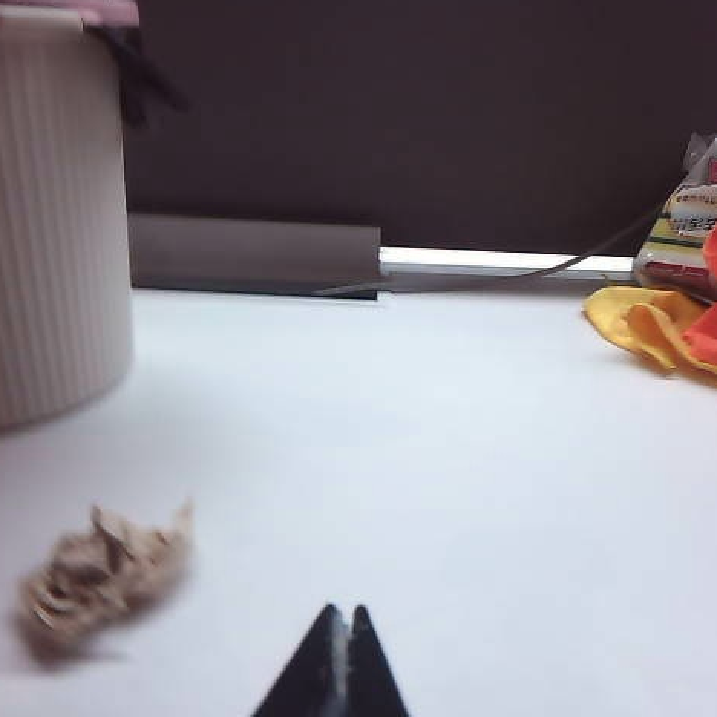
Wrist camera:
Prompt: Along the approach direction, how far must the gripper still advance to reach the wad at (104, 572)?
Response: The wad at (104, 572): 15.6 cm.

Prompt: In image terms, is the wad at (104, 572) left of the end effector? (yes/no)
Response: Yes.

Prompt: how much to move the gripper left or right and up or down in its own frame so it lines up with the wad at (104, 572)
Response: Move the gripper 13.3 cm left and 17.6 cm down.

